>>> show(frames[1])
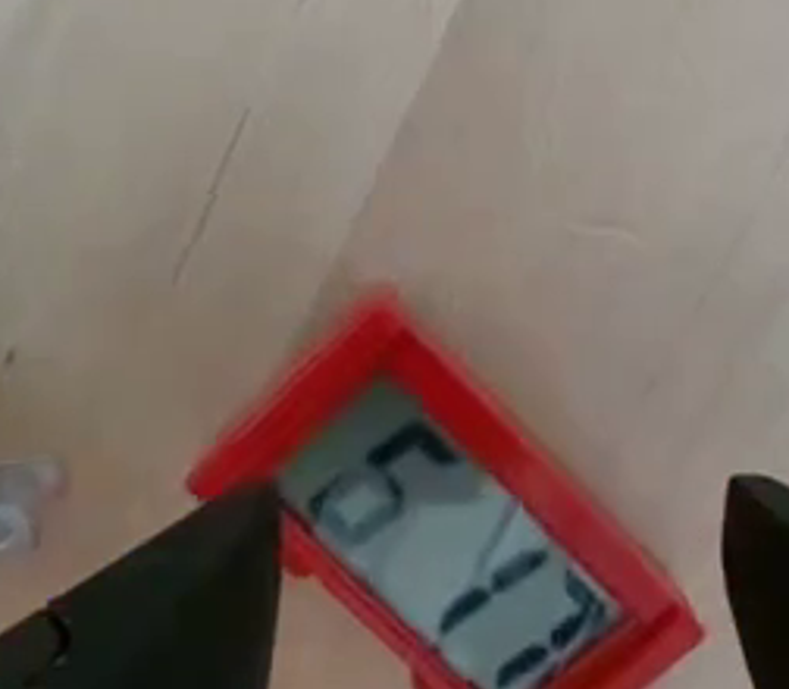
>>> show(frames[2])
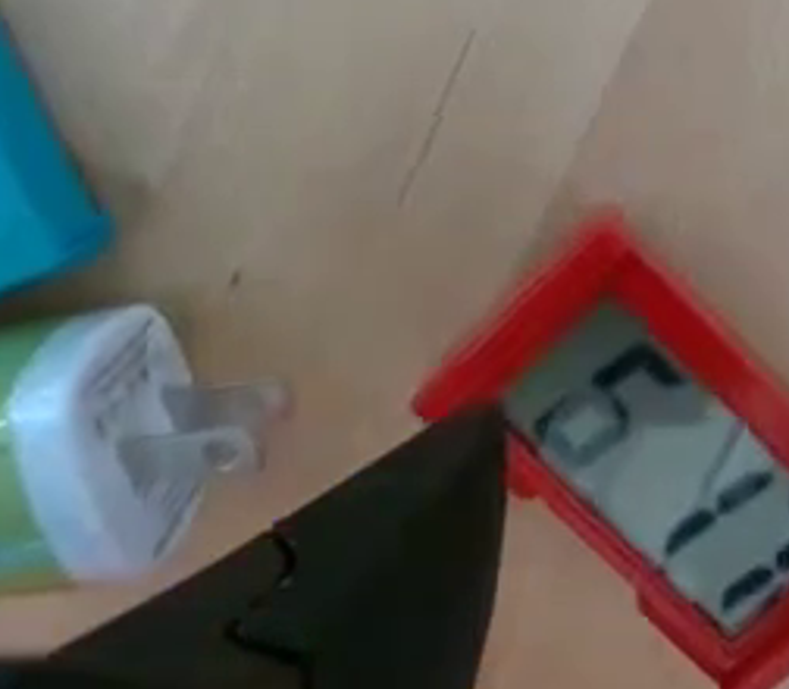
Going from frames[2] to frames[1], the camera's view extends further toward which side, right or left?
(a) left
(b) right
b
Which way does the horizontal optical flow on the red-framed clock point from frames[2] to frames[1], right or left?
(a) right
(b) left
b
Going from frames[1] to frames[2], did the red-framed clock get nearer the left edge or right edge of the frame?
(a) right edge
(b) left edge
a
